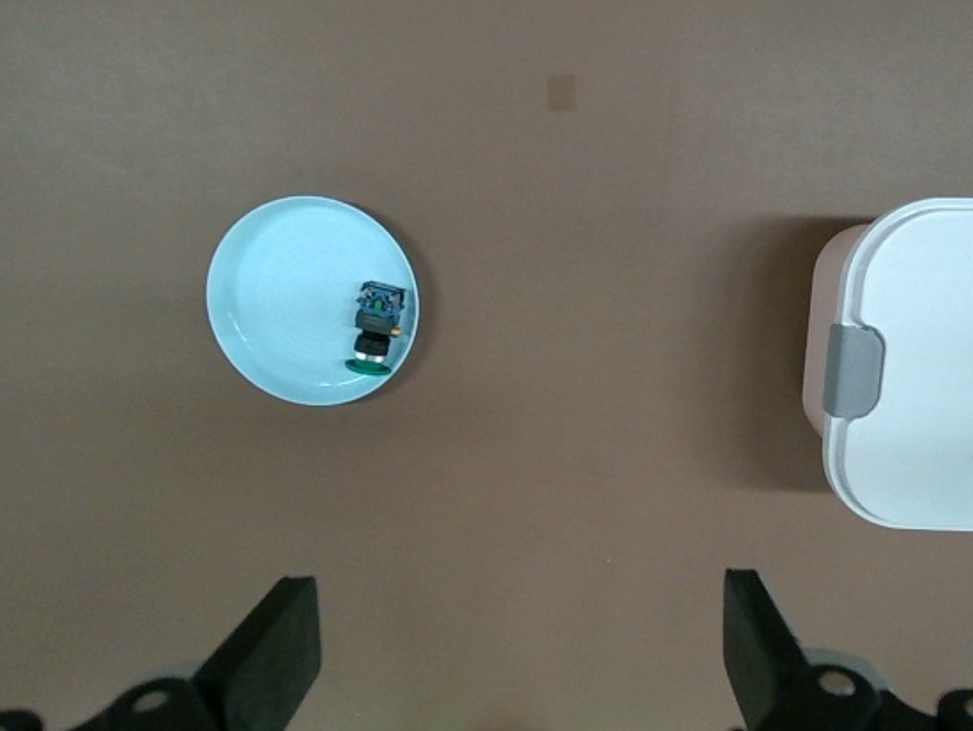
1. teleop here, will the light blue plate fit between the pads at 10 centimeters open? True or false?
False
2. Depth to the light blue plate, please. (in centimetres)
60.3
